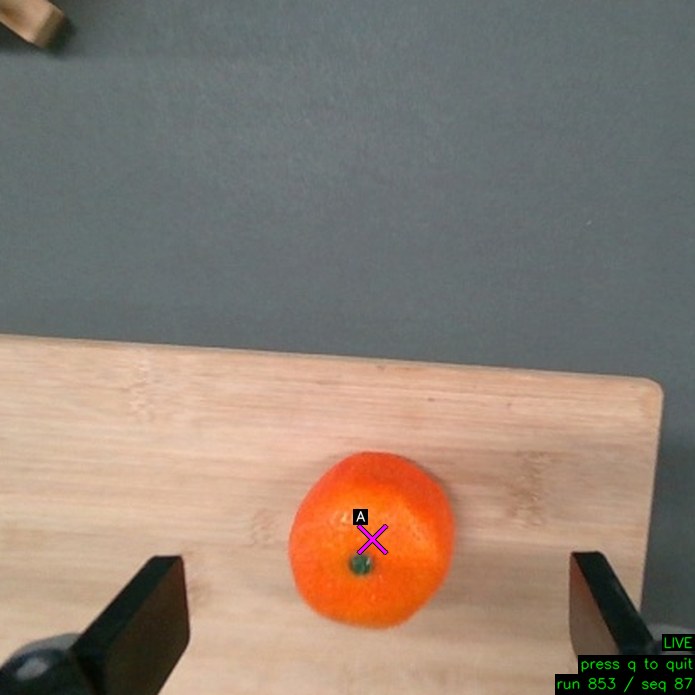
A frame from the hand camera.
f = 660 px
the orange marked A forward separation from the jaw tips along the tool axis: 88 mm
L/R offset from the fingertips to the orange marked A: Left by 9 mm
